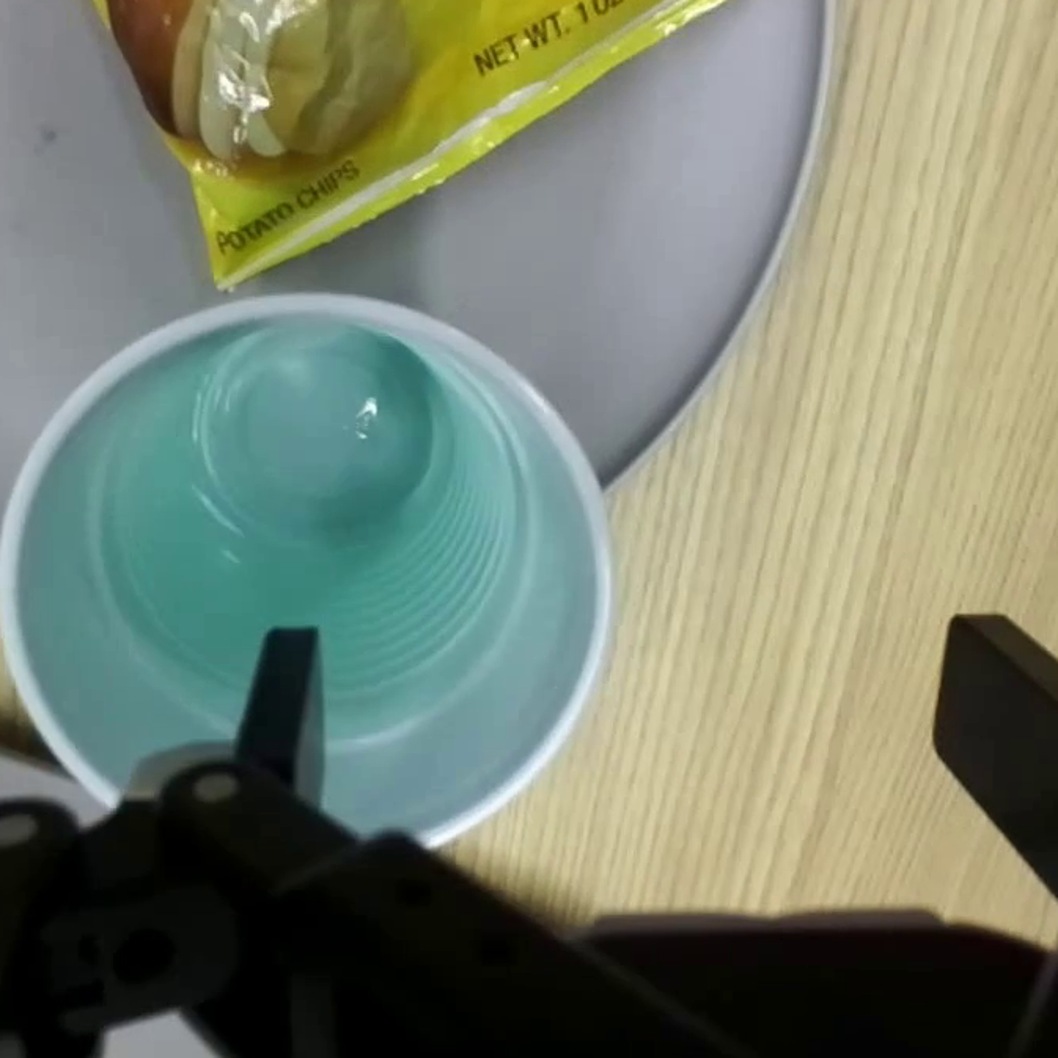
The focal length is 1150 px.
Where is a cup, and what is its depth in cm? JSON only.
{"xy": [343, 596], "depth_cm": 25.9}
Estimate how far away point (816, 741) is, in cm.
32.6
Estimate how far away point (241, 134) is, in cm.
23.1
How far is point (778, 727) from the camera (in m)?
0.323
